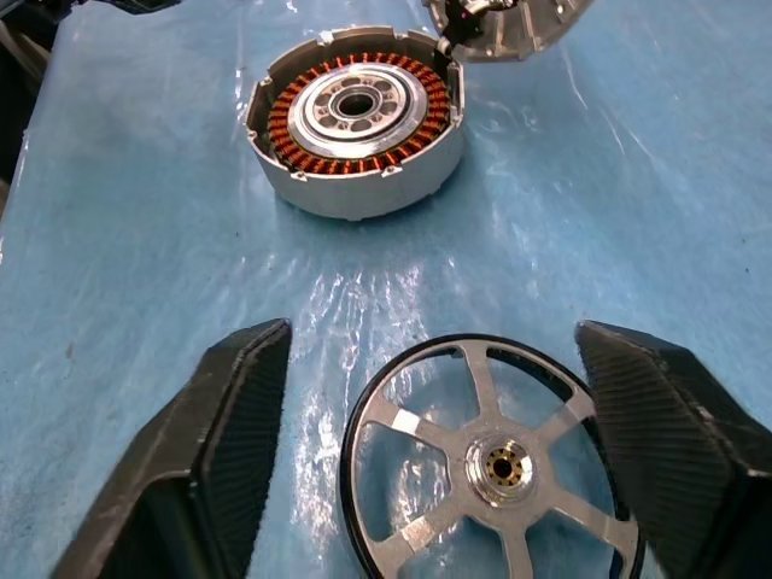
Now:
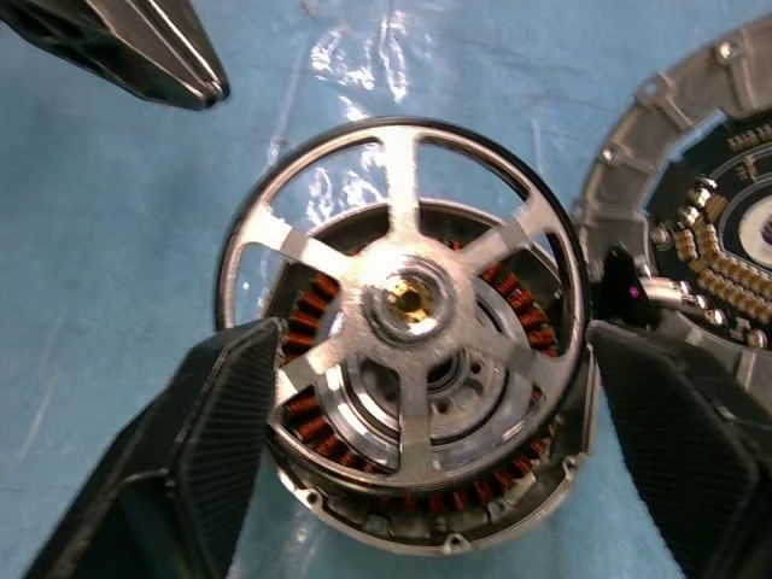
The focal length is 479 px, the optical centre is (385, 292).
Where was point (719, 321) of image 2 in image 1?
[511, 2]
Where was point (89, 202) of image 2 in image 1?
[134, 138]
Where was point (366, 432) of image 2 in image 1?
[327, 148]
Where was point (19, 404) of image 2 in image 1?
[123, 247]
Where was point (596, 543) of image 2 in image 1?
[515, 198]
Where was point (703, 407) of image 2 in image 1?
on the gripper
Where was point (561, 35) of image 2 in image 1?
out of view
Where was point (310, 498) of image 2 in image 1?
[300, 181]
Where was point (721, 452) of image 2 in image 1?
on the gripper
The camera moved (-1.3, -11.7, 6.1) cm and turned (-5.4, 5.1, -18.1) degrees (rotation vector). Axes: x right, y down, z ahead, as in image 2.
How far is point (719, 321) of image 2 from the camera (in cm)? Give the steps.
In image 1: (511, 2)
Lens distortion: small
Corrected for the turn = (511, 2) rotated by (5.4, -5.1, 18.1) degrees = (566, -3)
Shift in y = -3 - 321 = -324 px
Pixels from centre = -3 - 292 = -295 px
Depth = (focal length × move down - pixels from centre × move ahead) / shift = (479 × (-11.7) - (-295) × 6.1) / (-324) = (-5604.3 - (-1799.5)) / (-324) = -3804.8 / (-324) = 11.7 cm
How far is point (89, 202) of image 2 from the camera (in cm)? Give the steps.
In image 1: (134, 138)
Lens distortion: small
Corrected for the turn = (134, 138) rotated by (5.4, -5.1, 18.1) degrees = (140, -7)
Shift in y = -7 - 202 = -209 px
Pixels from centre = -7 - 292 = -299 px
Depth = (focal length × move down - pixels from centre × move ahead) / shift = (479 × (-11.7) - (-299) × 6.1) / (-209) = (-5604.3 - (-1823.9)) / (-209) = -3780.4 / (-209) = 18.1 cm
